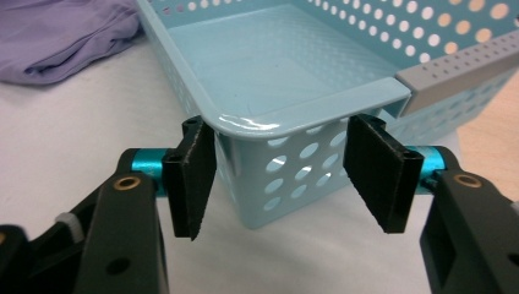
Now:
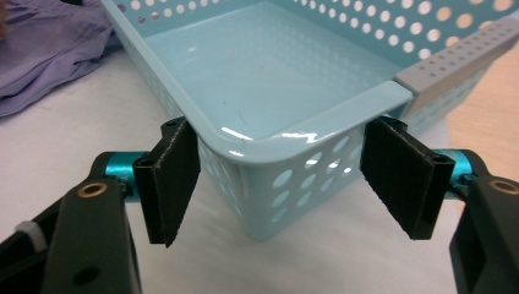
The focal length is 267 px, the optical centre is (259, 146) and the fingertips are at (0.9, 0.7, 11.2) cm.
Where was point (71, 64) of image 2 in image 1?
[108, 40]
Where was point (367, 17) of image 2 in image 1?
[374, 20]
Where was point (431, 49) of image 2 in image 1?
[431, 54]
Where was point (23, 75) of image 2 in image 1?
[66, 47]
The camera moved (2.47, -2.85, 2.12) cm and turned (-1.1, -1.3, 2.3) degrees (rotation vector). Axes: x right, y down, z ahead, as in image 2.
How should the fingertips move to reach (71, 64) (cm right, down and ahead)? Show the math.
Same point in image 1: (108, 40)
Lens distortion: small
With the camera's turn undone = (108, 40) rotated by (1.1, 1.3, -2.3) degrees = (111, 41)
Shift in x = 111 - 71 = 40 px
Pixels from centre = 111 - 259 = -148 px
Depth = (focal length * move right - pixels from centre * move ahead) / shift = (267 * 2.47 - (-148) * 2.12) / 40 = (659.49 - (-313.76)) / 40 = 973.25 / 40 = 24.3 cm
Right of the camera: about -17.3 cm
Down from the camera: about -7.6 cm
Offset = (right, down, depth) - fingertips = (-17.3, -7.6, 24.3) - (0.9, 0.7, 11.2) = (-18.2, -8.3, 13.1) cm
Between the fingers? no
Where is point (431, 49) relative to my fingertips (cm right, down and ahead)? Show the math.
Same point in image 1: (431, 54)
Lens distortion: small
With the camera's turn undone = (431, 54) rotated by (1.1, 1.3, -2.3) degrees = (437, 40)
Shift in y = 40 - 49 = -9 px, too small to triangulate
Depth by eye: about 21.5 cm
Right of the camera: about 14.0 cm
Down from the camera: about -7.9 cm
Offset = (right, down, depth) - fingertips = (14.0, -7.9, 21.5) - (0.9, 0.7, 11.2) = (13.1, -8.6, 10.3) cm
Between the fingers? no
